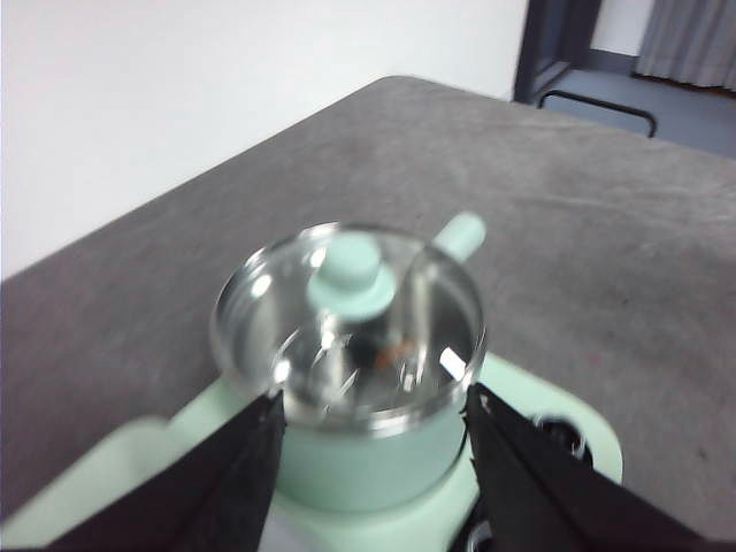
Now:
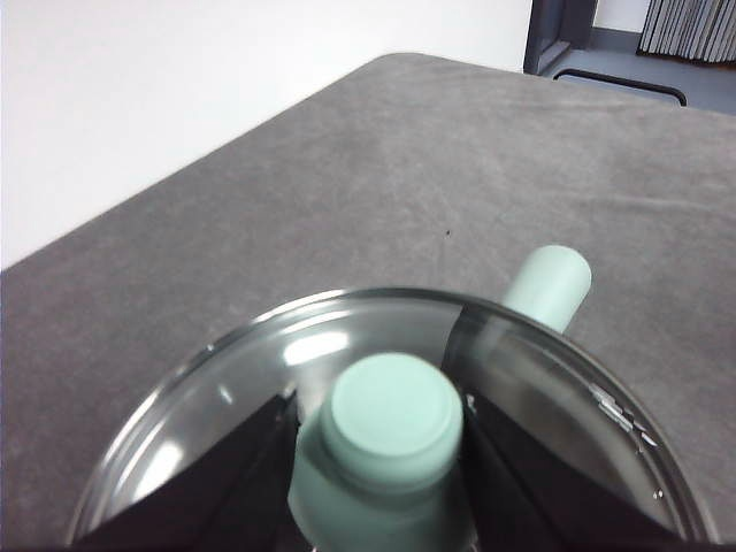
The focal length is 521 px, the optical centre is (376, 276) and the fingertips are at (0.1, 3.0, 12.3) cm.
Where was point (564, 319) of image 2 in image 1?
[464, 254]
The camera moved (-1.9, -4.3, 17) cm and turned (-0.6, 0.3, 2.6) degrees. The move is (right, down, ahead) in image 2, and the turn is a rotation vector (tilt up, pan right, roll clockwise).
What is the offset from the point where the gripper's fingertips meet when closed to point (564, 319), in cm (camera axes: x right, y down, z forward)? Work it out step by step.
Match in image 1: (464, 254)
Lens distortion: small
Without the rotation = (464, 254) rotated by (0.6, -0.3, -2.6) degrees = (460, 245)
Shift in x = 460 - 564 = -104 px
Pixels from centre = 460 - 376 = 84 px
Depth = (focal length * move right - pixels from centre * move ahead) / shift = (521 * (-1.9) - 84 * 17) / (-104) = (-989.9 - 1428) / (-104) = -2417.9 / (-104) = 23.2 cm
Right of the camera = (x - centre x) * depth / focal length = (564 - 376) * 23.2 / 521 = 8.4 cm
Down from the camera = (y - centre y) * depth / focal length = (319 - 276) * 23.2 / 521 = 1.9 cm
From the fingertips = (right, down, depth) - fingertips = (8.4, 1.9, 23.2) - (0.1, 3.0, 12.3) = (8.3, -1.1, 10.9) cm
Is that point where the fingertips would close? no
